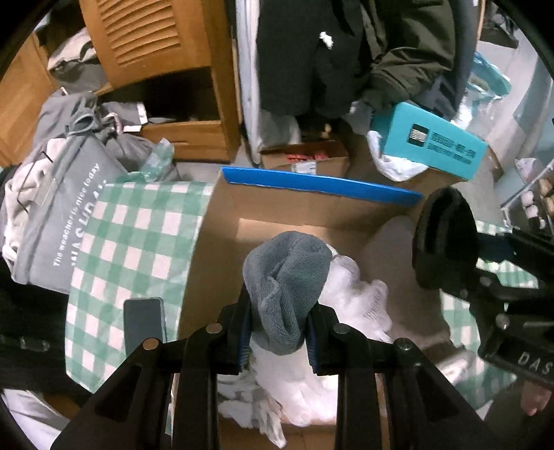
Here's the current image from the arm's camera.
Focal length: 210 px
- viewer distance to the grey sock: 8.8 cm
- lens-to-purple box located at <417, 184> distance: not in view
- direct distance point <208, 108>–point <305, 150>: 45.8 cm
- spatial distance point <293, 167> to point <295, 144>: 14.1 cm
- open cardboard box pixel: <304, 204>
